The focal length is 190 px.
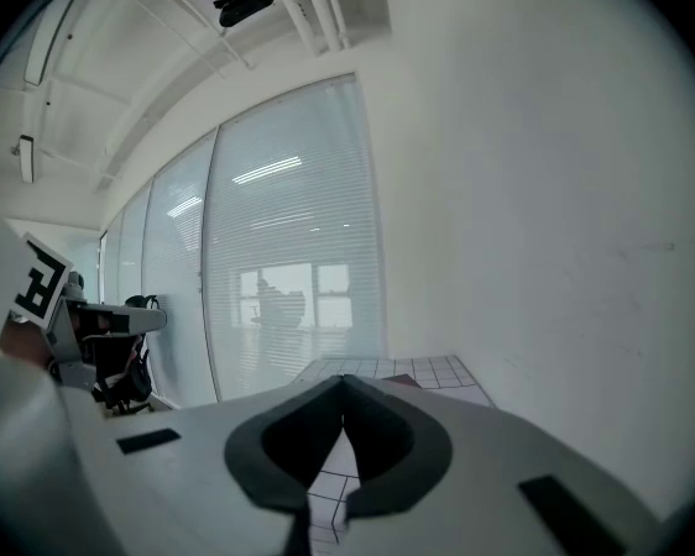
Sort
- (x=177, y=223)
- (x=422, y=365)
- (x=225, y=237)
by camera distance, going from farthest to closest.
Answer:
(x=177, y=223), (x=225, y=237), (x=422, y=365)

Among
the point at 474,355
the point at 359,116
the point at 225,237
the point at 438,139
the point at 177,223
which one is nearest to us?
the point at 474,355

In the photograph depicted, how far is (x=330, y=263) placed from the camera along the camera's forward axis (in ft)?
2.655

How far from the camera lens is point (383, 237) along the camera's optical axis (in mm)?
747

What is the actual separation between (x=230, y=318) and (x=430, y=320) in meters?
1.014

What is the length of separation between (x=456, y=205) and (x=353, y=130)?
62.0 cm

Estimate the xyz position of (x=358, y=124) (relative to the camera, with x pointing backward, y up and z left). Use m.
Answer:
(-0.799, 0.779, -0.056)

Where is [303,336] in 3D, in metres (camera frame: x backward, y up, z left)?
(-0.825, -0.271, 0.203)

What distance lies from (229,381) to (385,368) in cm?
95.5

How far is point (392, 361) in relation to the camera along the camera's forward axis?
0.682m

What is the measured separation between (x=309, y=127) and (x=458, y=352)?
129.2 cm

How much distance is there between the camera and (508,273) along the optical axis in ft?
1.202

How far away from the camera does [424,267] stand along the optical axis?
703mm

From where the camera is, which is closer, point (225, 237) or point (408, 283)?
point (408, 283)

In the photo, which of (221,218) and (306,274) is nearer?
(306,274)

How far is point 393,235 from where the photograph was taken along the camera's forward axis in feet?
2.414

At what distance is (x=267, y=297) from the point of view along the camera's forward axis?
0.877 m

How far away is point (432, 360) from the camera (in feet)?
2.112

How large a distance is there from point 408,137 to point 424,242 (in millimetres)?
509

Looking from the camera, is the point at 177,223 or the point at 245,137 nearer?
the point at 245,137

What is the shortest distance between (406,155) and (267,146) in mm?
774

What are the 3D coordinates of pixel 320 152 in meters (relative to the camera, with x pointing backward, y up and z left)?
(-0.836, 0.629, 0.130)

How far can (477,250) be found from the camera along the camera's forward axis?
0.568 meters
